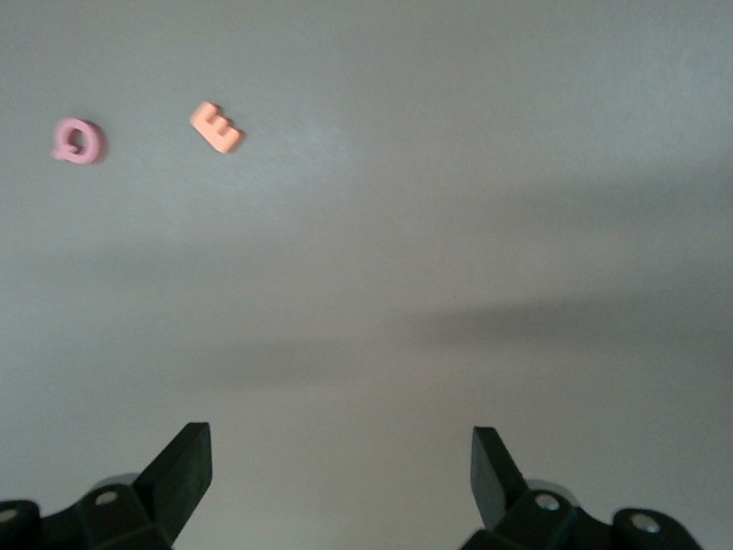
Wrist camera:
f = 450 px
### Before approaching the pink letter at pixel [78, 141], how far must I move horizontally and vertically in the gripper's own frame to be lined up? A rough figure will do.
In the gripper frame, pointing the fingers straight at the pink letter at pixel [78, 141] calls for a shift of 21 cm to the left and 15 cm up.

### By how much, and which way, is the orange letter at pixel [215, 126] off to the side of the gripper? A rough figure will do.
Around 10 cm to the left.

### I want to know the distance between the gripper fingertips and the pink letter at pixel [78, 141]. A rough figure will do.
Around 32 cm to the pink letter at pixel [78, 141].

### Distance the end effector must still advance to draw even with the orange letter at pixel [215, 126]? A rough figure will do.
16 cm along the approach axis.

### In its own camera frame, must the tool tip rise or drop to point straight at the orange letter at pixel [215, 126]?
Should be up.

